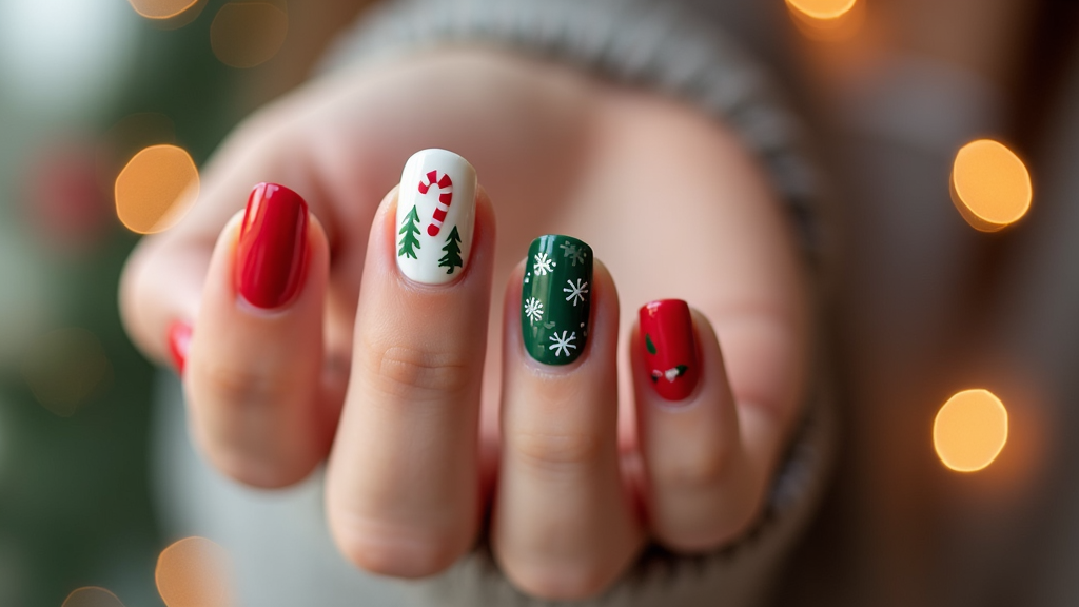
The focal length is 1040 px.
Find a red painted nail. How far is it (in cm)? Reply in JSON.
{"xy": [272, 247], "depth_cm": 12.1}
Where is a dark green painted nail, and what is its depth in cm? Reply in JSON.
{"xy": [556, 299], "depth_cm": 12.0}
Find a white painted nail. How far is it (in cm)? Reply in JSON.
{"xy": [435, 216], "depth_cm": 11.5}
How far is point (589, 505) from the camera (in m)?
0.133
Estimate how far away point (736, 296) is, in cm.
16.7
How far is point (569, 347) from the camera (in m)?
0.122
